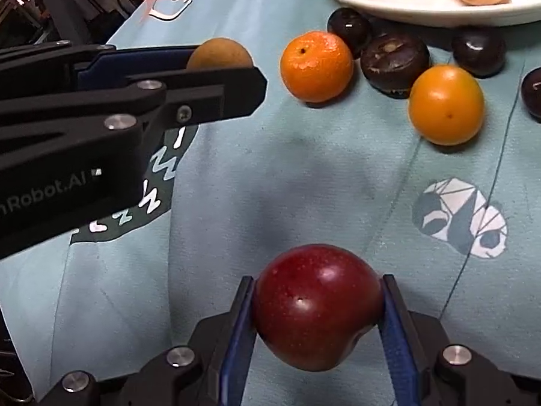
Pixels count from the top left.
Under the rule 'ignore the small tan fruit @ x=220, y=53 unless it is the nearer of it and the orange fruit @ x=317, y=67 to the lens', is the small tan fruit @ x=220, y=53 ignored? no
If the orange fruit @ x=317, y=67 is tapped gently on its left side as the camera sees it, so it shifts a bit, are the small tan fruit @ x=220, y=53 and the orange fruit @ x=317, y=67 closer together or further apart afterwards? further apart
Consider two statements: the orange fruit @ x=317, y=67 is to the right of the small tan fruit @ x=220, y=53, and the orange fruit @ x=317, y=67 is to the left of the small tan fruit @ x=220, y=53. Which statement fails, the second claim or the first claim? the second claim
